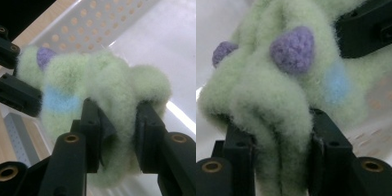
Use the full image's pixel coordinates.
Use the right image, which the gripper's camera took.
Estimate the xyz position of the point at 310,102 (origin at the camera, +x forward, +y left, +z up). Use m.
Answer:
(0.097, -0.006, -0.002)

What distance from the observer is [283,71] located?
3.41 inches

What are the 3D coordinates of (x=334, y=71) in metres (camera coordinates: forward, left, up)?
(0.097, -0.015, 0.010)

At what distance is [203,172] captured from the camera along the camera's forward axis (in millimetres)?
64

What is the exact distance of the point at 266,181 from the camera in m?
0.091

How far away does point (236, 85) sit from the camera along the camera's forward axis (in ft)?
0.286

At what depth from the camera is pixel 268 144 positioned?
3.39 inches

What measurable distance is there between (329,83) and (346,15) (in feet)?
0.087

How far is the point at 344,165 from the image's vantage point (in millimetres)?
75

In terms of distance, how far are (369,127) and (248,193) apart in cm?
14.7

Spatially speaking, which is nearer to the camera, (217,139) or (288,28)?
(288,28)

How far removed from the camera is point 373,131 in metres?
0.196

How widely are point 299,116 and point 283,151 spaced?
0.014 m

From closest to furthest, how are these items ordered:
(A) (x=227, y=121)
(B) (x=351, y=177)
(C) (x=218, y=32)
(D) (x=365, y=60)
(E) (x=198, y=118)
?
(B) (x=351, y=177)
(A) (x=227, y=121)
(D) (x=365, y=60)
(E) (x=198, y=118)
(C) (x=218, y=32)

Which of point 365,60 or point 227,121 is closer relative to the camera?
point 227,121

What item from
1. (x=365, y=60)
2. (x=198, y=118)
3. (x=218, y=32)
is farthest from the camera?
(x=218, y=32)

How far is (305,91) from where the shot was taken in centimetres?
9.4

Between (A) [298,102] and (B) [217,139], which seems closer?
(A) [298,102]

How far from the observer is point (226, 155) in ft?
0.240

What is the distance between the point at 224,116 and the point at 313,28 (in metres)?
0.046

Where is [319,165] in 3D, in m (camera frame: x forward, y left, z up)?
(0.078, -0.008, -0.021)

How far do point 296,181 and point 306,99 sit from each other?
0.030 m

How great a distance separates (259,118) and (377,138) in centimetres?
12.0
